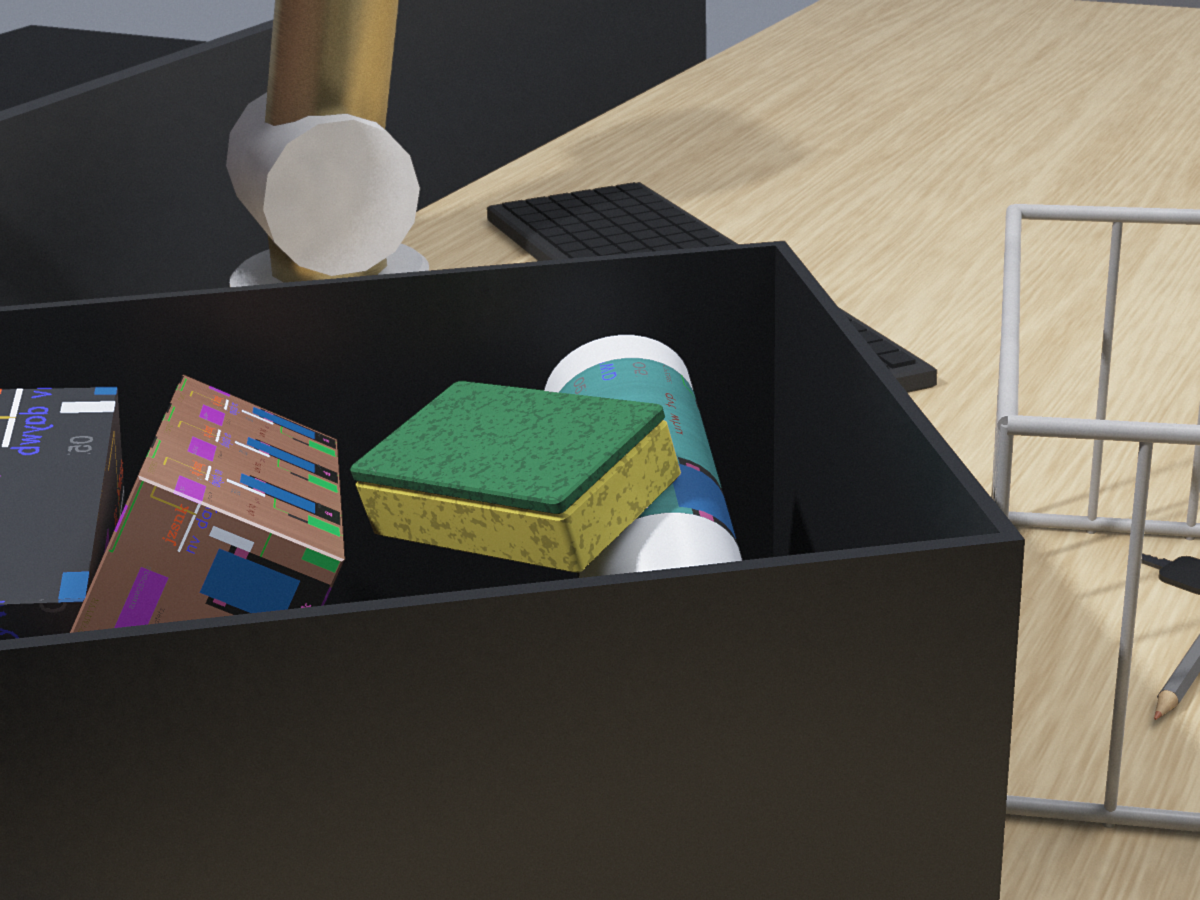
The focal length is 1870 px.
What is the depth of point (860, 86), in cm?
178.8
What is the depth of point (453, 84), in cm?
184.8
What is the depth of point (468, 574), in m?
0.891
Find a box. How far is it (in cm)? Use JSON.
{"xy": [222, 519], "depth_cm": 59.5}
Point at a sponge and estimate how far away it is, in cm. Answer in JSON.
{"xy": [518, 473], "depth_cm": 68.7}
